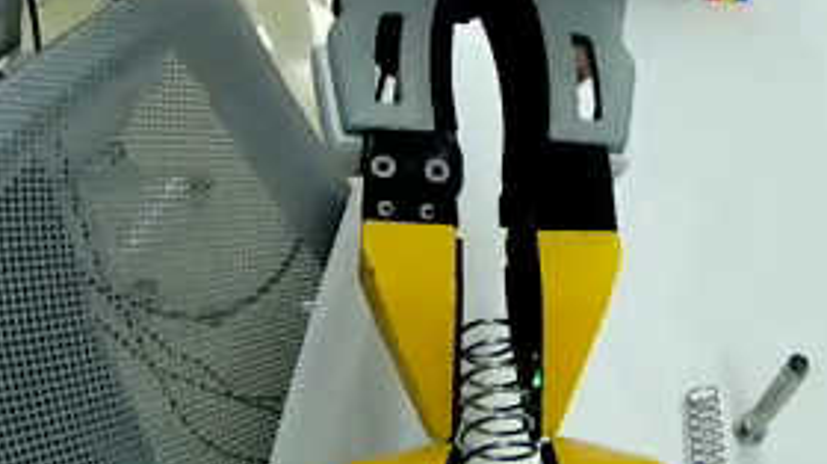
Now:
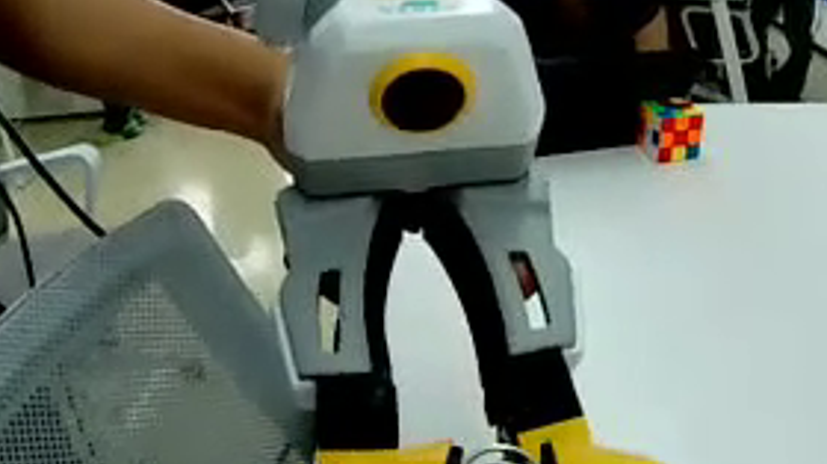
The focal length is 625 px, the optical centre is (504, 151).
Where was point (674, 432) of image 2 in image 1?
[712, 265]
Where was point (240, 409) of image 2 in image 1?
[253, 196]
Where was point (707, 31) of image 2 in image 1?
out of view
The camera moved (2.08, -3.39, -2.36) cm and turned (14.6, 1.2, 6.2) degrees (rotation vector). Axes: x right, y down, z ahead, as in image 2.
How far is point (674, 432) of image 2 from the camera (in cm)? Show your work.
Match in image 1: (712, 265)
Lens distortion: too large to triangulate
Depth by eye ~ 34.4 cm
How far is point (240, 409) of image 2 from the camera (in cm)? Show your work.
Match in image 1: (253, 196)
Lens distortion: too large to triangulate
Depth by eye ~ 33.4 cm
